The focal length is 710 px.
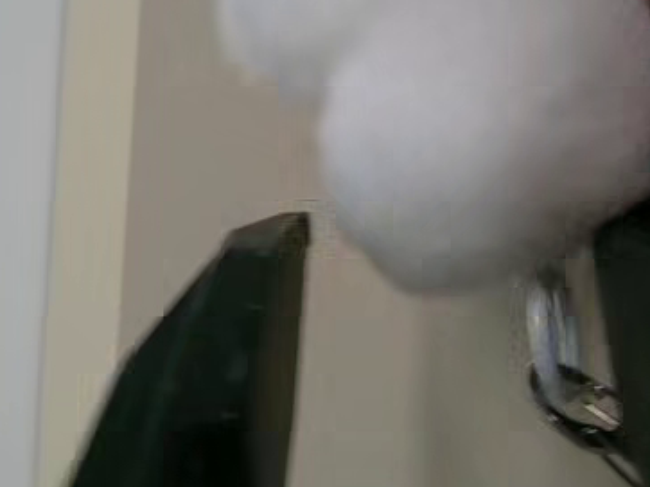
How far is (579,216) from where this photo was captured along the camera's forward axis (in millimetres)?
85

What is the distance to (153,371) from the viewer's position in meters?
0.077

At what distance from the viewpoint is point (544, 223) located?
8.3cm

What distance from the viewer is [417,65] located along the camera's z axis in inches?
3.17

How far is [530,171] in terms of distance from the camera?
3.10 inches

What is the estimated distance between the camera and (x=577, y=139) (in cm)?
8.0

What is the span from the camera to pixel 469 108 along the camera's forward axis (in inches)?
3.05

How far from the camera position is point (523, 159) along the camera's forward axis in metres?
0.078
